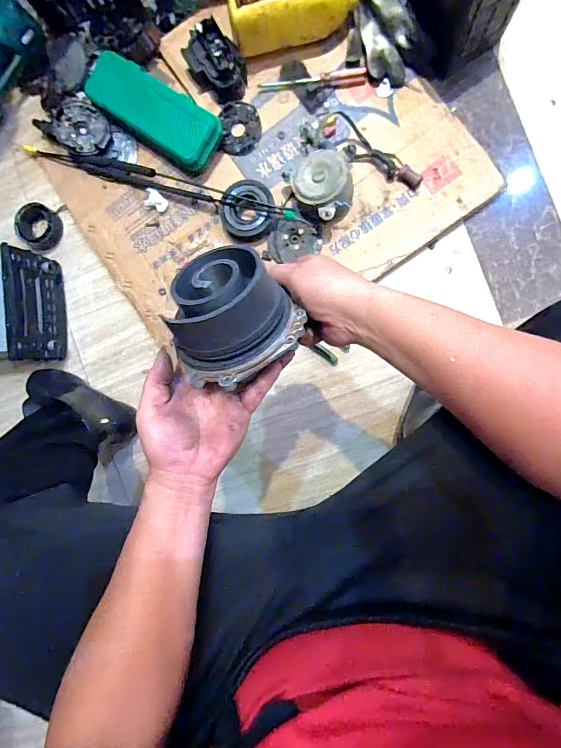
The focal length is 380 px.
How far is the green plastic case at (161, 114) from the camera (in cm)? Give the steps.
Endpoints: (90, 70), (215, 153)
Real size ≈ 28.3 cm
Size in pixels = sqrt((215 - 90)^2 + (153 - 70)^2) = 150 px
Distance from the camera = focal length * real size / size in pixels = 380 * 28.3 / 150 = 71.7 cm
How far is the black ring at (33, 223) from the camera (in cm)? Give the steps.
Endpoints: (37, 202), (37, 252)
Real size ≈ 10.4 cm
Size in pixels = 252 - 202 = 50 px
Distance from the camera = focal length * real size / size in pixels = 380 * 10.4 / 50 = 79.0 cm
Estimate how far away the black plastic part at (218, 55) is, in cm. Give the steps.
Endpoints: (190, 31), (242, 98)
Real size ≈ 15.7 cm
Size in pixels = sqrt((242 - 190)^2 + (98 - 31)^2) = 85 px
Distance from the camera = focal length * real size / size in pixels = 380 * 15.7 / 85 = 70.2 cm
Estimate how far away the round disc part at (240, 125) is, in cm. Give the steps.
Endpoints: (239, 101), (239, 156)
Real size ≈ 10.7 cm
Size in pixels = 156 - 101 = 55 px
Distance from the camera = focal length * real size / size in pixels = 380 * 10.7 / 55 = 73.9 cm
